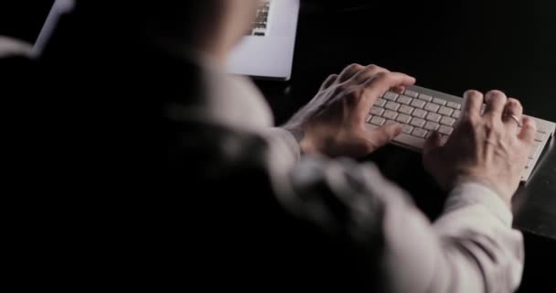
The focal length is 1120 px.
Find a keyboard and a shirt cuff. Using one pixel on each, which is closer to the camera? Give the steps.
Keyboard: at (438, 119), depth ≈ 157.2 cm
Shirt cuff: at (479, 199), depth ≈ 138.8 cm
Depths: 138.8 < 157.2
Answer: shirt cuff
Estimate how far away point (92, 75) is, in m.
1.092
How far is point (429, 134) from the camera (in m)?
1.548
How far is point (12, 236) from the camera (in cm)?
111.7
